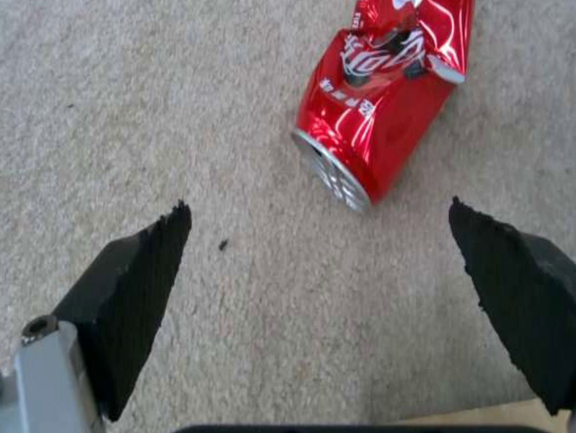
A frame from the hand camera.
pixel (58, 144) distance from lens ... 23.3 cm
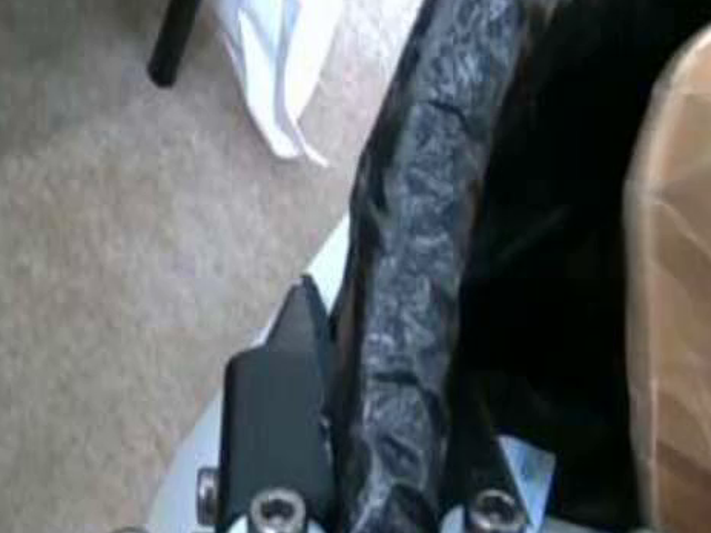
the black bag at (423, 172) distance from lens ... 10.3 cm
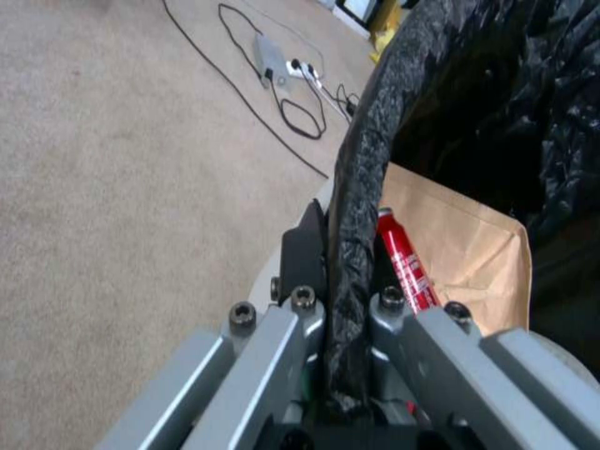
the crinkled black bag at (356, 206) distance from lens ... 9.6 cm
